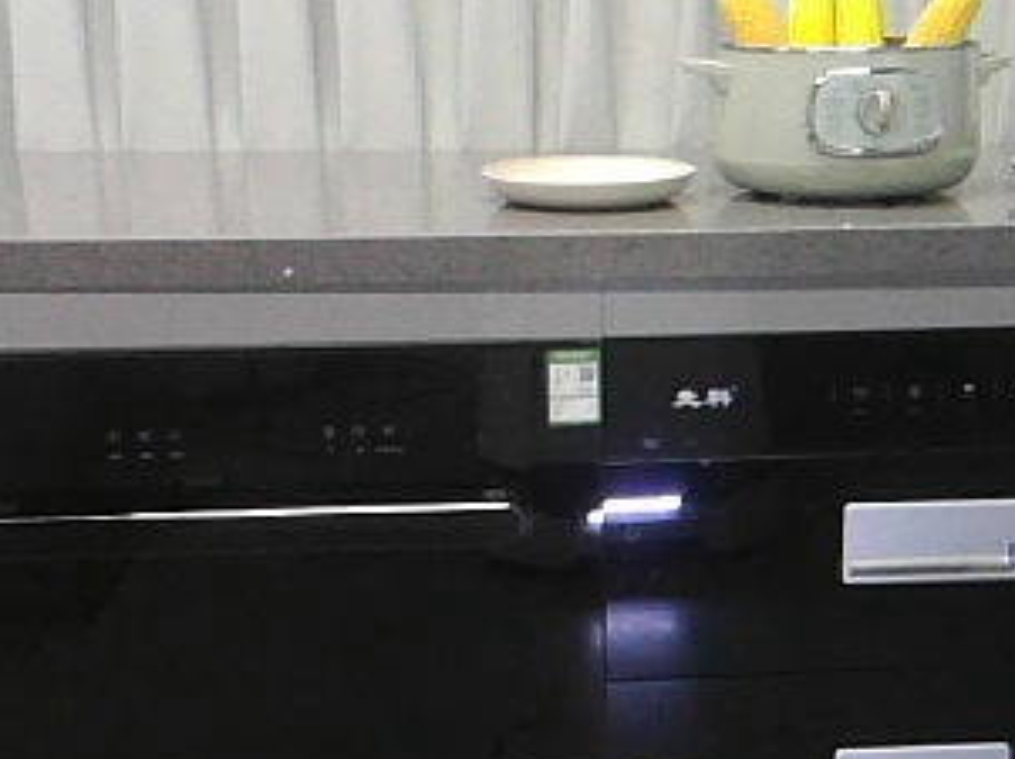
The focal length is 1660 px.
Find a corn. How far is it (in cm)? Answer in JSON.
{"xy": [753, 15], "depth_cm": 151.2}
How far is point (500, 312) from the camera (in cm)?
136.8
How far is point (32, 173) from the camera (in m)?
1.717
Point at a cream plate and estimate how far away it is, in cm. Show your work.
Pixel: (544, 180)
Endpoints: (490, 182), (689, 182)
Size in the image = 689 − 490 = 199 px
Actual size ≈ 17.5 cm
Depth = focal length × actual size / size in the image = 1660 × 17.5 / 199 = 146.0 cm
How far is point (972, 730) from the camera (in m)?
1.522
